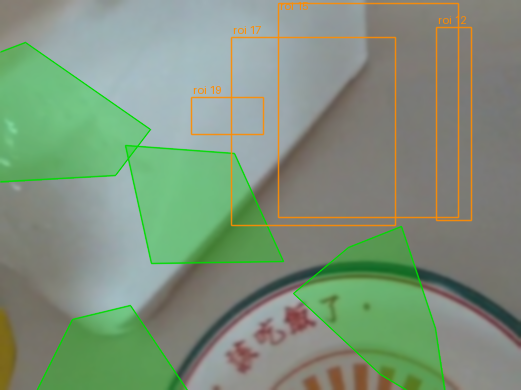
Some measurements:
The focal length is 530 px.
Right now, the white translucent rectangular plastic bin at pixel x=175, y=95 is 16 cm from the gripper tips.
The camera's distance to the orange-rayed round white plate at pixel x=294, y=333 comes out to 26 cm.
